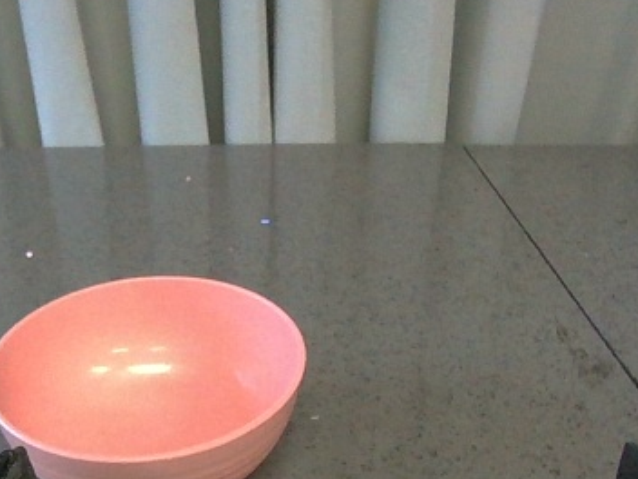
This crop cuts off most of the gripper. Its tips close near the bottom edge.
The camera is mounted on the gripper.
Input: Tell me the sideways offset of the bowl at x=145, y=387 relative to the end effector.
A. left by 6 cm B. right by 6 cm
Output: A.
Input: Estimate how far from the lens the bowl is.
A. 74 cm B. 150 cm C. 37 cm
Output: C.
